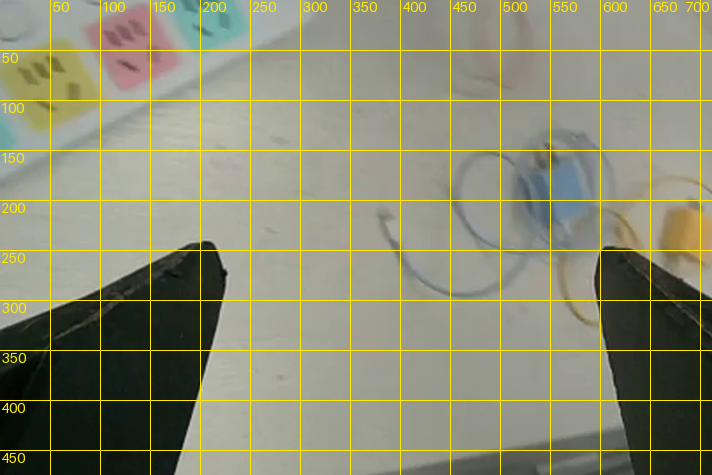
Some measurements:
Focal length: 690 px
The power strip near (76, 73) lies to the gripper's left.
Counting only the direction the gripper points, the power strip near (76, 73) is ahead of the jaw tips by 156 millimetres.
